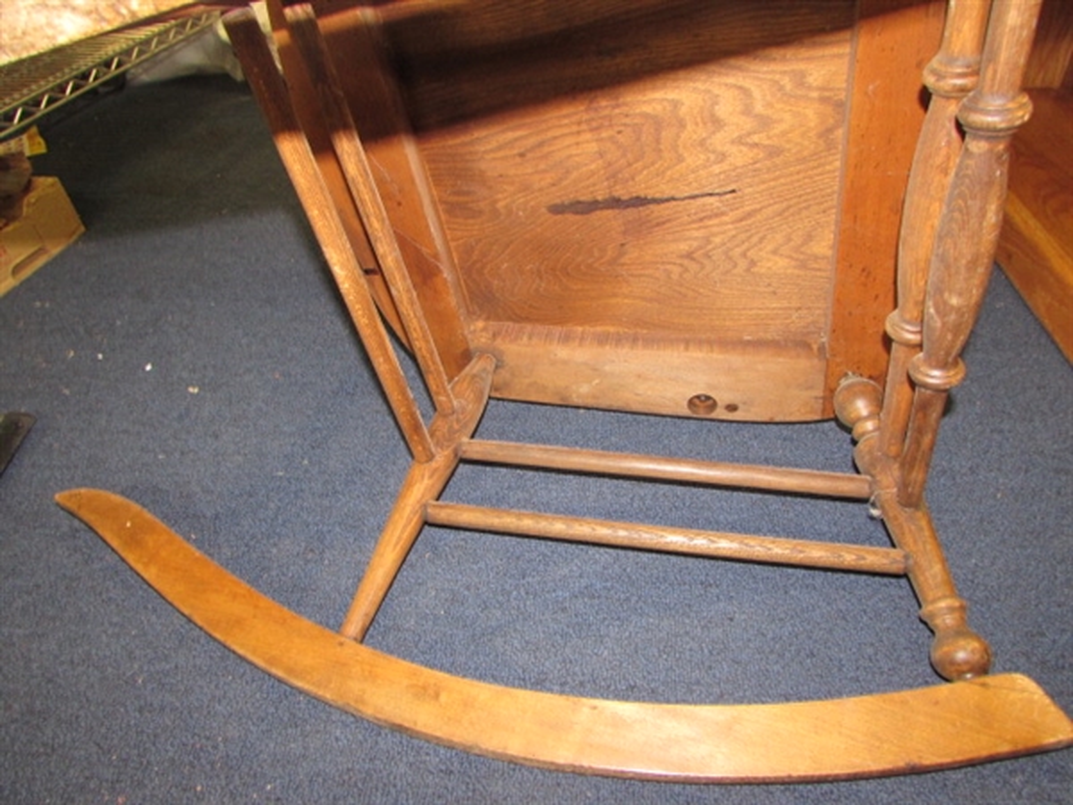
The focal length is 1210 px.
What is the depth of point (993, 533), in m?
1.07
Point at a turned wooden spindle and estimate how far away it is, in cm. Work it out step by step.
Location: (914, 541)
Endpoints: (846, 380), (971, 677)
Size in pixels = √((971 - 846)² + (677 - 380)²) = 322 px
True size ≈ 25.7 cm
Depth = focal length × true size / size in pixels = 1210 × 25.7 / 322 = 96.6 cm
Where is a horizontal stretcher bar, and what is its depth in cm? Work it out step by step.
Location: (669, 541)
Endpoints: (426, 512), (905, 566)
Size in pixels = √((905 - 426)² + (566 - 512)²) = 482 px
True size ≈ 40.0 cm
Depth = focal length × true size / size in pixels = 1210 × 40.0 / 482 = 100.4 cm
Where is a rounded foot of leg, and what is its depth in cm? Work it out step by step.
Location: (961, 655)
Endpoints: (932, 650), (989, 659)
Size in pixels = √((989 - 932)² + (659 - 650)²) = 58 px
True size ≈ 4.4 cm
Depth = focal length × true size / size in pixels = 1210 × 4.4 / 58 = 91.8 cm
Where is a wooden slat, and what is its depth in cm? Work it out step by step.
Location: (326, 226)
Endpoints: (236, 11), (426, 458)
Size in pixels = √((426 - 236)² + (458 - 11)²) = 486 px
True size ≈ 36.6 cm
Depth = focal length × true size / size in pixels = 1210 × 36.6 / 486 = 91.1 cm
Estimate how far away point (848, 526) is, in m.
1.11
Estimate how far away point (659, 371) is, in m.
1.12
